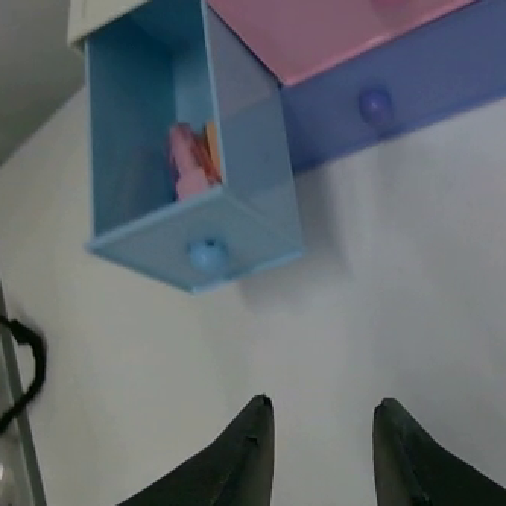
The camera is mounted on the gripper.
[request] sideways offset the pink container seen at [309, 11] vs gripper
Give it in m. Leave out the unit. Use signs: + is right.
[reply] -0.007
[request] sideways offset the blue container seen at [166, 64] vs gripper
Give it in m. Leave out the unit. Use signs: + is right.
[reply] -0.091
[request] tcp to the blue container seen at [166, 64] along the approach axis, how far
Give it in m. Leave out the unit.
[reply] 0.256
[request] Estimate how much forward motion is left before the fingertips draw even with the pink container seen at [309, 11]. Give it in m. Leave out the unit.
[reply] 0.217
